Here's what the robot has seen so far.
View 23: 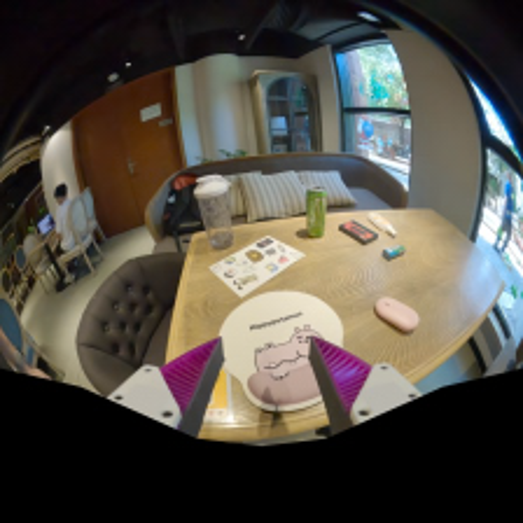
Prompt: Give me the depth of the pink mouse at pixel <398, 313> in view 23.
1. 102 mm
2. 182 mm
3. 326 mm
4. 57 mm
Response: 3

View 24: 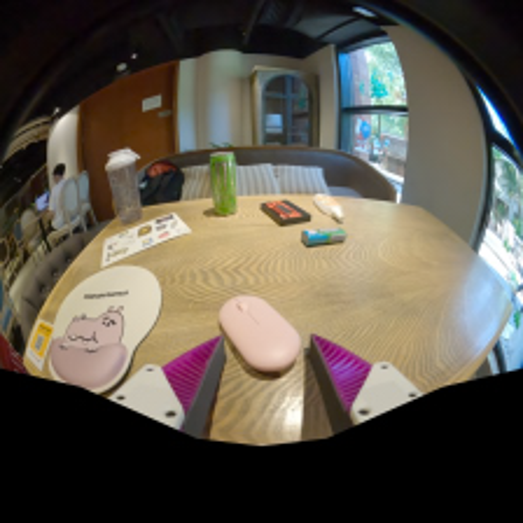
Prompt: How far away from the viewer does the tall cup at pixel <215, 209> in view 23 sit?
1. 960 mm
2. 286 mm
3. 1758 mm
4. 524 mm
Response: 4

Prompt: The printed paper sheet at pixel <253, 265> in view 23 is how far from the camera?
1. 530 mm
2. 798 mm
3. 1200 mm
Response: 1

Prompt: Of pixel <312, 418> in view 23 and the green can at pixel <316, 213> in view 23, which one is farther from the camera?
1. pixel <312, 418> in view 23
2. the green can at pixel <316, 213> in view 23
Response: 2

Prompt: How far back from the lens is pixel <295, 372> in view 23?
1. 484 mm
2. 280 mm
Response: 2

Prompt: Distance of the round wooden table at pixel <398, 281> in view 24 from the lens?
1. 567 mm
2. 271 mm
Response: 2

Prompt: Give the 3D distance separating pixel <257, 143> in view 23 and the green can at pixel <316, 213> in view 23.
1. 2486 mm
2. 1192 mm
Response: 1

